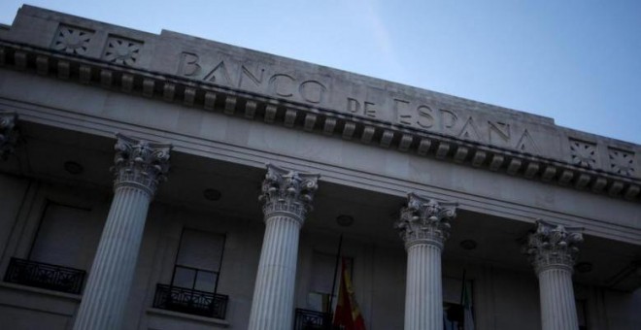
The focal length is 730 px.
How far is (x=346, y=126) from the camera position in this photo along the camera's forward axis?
23188mm

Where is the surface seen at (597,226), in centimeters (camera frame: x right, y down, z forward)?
(924, 205, 2447)

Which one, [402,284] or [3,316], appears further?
[402,284]

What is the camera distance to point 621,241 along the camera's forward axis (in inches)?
967

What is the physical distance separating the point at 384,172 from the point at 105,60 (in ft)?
30.4

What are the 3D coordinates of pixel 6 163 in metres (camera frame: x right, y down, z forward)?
(-10.15, -0.05, 23.73)

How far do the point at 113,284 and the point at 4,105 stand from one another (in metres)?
6.68

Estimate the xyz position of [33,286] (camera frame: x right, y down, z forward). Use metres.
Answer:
(-8.74, 3.71, 22.38)

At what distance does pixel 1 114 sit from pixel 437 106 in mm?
13879

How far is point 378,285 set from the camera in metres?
25.5

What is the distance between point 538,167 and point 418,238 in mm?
5099

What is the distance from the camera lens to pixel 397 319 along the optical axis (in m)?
24.9

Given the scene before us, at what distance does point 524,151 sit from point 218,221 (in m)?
10.6

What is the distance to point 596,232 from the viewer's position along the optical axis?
2441 centimetres

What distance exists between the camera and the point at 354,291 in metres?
25.1

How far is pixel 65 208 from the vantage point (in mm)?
24688

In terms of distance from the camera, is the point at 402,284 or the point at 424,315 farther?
the point at 402,284

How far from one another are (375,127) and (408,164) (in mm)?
1657

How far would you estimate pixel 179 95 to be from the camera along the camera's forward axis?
22734 millimetres

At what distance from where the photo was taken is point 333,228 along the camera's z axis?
2542cm
